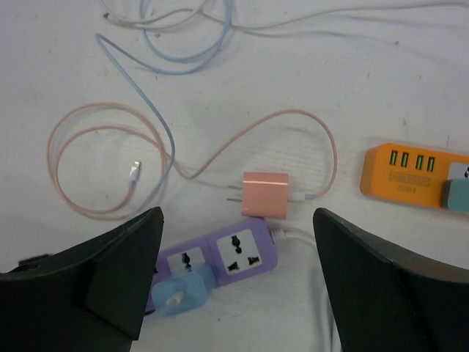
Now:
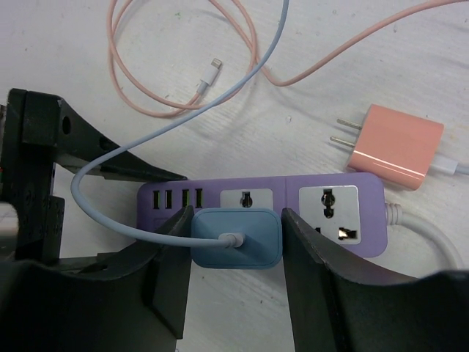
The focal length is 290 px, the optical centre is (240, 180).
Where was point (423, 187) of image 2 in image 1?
[294, 211]
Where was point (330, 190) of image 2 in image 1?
[235, 236]
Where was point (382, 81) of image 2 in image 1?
[250, 149]
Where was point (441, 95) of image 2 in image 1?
[287, 150]
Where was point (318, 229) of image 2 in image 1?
[235, 262]
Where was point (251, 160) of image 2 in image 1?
[182, 225]
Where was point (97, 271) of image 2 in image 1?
on the gripper
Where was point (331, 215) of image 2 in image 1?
[240, 252]
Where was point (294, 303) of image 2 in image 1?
on the gripper
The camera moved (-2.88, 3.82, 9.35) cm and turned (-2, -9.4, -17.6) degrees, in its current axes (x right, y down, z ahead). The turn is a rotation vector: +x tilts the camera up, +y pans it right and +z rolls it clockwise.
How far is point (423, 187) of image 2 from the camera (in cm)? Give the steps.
Same point in image 1: (294, 211)
Lens distortion: small
Corrected for the turn = (294, 211) rotated by (2, 9.4, 17.6) degrees = (333, 225)
Shift in x = 333 - 423 = -90 px
Pixels from centre = 333 - 240 = 93 px
Depth = (focal length × move right - pixels from centre × move ahead) / shift = (290 × (-2.88) - 93 × 9.35) / (-90) = (-835.2 - 869.55) / (-90) = -1704.75 / (-90) = 18.9 cm
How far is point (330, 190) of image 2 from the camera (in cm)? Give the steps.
Same point in image 1: (235, 236)
Lens distortion: small
Corrected for the turn = (235, 236) rotated by (2, 9.4, 17.6) degrees = (267, 229)
Shift in x = 267 - 330 = -63 px
Pixels from centre = 267 - 240 = 27 px
Depth = (focal length × move right - pixels from centre × move ahead) / shift = (290 × (-2.88) - 27 × 9.35) / (-63) = (-835.2 - 252.45) / (-63) = -1087.65 / (-63) = 17.3 cm
